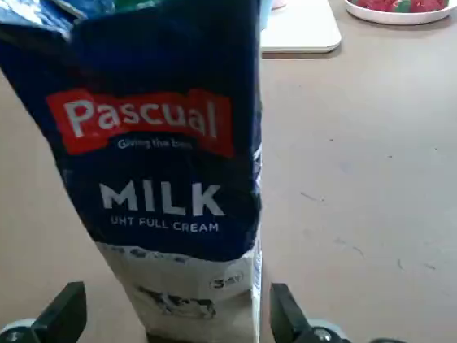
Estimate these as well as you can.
how far to the upright milk carton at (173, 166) from the fingertips Answer: ~8.2cm
